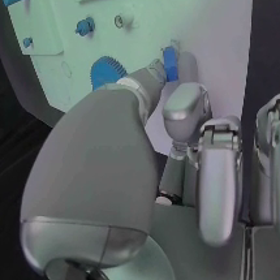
Prompt: closer to camera: the gear seen at (105, 71) or the spot at pixel (272, 5)?
Response: The spot at pixel (272, 5)

Prompt: Guess how far the spot at pixel (65, 81) is from the lens.
Response: ~10.7 in

Prompt: hey which is further back, the spot at pixel (71, 103) or the spot at pixel (211, 14)
Response: The spot at pixel (71, 103)

